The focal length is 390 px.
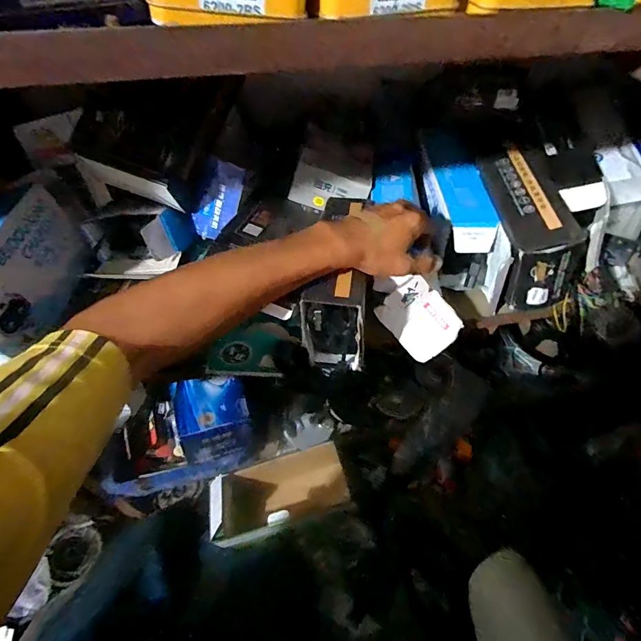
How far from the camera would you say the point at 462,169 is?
585 mm

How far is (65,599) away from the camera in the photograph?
28.40 inches

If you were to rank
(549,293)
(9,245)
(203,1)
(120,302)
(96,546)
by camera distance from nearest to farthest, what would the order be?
(203,1) < (120,302) < (9,245) < (549,293) < (96,546)

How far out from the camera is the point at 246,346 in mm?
481

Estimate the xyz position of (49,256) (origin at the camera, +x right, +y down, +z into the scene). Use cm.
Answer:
(-33.7, -7.9, 48.3)

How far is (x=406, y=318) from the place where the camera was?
1.769 ft

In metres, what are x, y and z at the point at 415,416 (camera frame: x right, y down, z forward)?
(0.209, 0.210, 0.850)

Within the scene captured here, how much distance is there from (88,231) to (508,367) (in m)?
0.94

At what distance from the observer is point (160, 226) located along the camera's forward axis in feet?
1.68

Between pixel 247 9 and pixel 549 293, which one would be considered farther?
pixel 549 293

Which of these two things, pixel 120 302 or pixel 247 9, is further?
pixel 120 302

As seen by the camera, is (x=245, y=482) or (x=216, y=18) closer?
(x=216, y=18)

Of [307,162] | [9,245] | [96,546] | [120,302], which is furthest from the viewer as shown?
[96,546]

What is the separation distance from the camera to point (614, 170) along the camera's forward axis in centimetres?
60.5

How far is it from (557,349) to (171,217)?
2.936ft

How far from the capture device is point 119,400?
30.5 cm

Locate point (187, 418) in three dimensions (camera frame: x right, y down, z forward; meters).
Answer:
(-0.208, 0.153, 0.607)

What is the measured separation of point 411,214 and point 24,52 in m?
0.35

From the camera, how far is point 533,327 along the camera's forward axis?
0.96 metres

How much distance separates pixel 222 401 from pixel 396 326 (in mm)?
308

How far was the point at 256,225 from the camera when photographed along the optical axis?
0.52 meters

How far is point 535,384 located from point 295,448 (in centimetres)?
60.7

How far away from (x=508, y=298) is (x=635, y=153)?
325 mm
